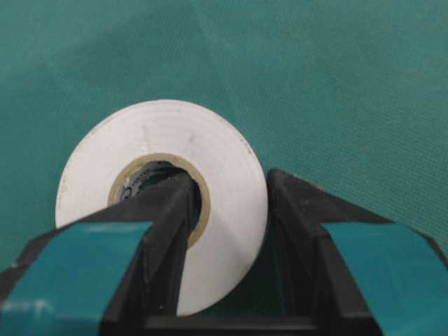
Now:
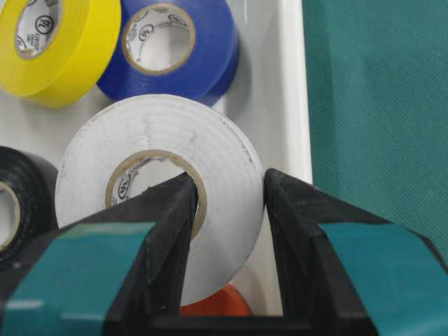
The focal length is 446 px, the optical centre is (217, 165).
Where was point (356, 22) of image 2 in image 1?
out of view
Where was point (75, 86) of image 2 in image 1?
out of view
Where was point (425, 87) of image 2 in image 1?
[29, 96]
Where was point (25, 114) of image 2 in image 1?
out of view
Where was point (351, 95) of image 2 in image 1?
out of view
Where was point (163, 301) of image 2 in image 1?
on the gripper
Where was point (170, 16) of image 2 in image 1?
out of view
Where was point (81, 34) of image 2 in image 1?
out of view
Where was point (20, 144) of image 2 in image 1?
out of view
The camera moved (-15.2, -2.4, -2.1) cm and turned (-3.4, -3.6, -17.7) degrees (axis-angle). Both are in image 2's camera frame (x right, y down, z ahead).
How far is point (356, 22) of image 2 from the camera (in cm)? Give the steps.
Match in image 1: out of view, so can't triangulate
Depth by eye ≈ 22.2 cm
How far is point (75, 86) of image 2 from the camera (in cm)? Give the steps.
Match in image 1: out of view, so can't triangulate
Depth by eye ≈ 20.6 cm
